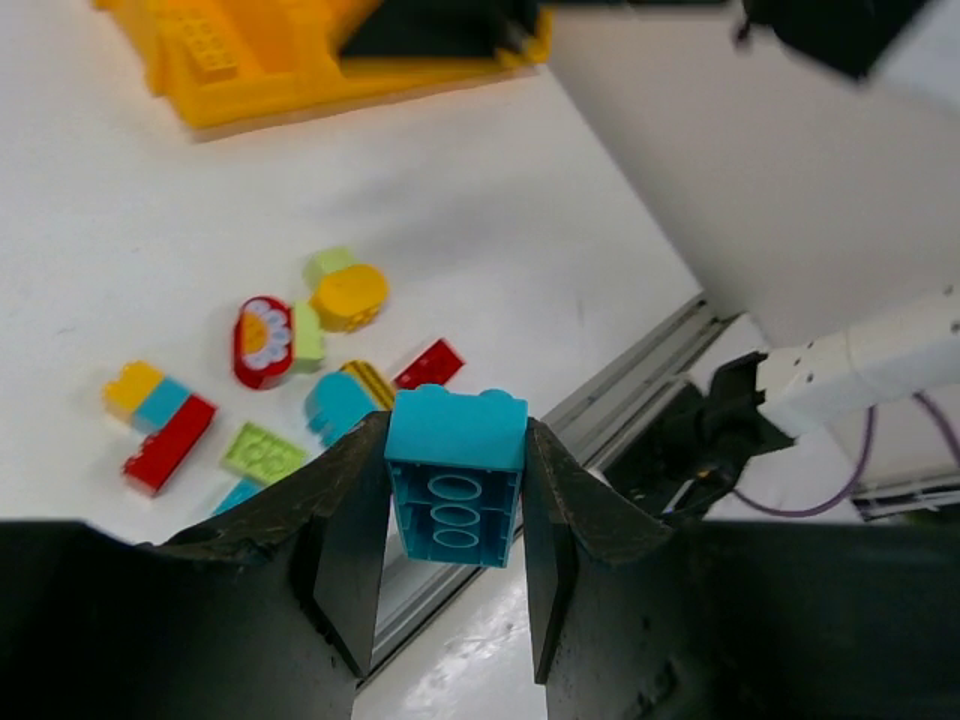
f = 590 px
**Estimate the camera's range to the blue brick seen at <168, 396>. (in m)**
0.37 m

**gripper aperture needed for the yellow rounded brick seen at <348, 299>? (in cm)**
6 cm

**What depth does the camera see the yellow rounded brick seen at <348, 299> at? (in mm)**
466 mm

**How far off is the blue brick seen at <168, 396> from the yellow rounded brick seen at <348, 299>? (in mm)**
152 mm

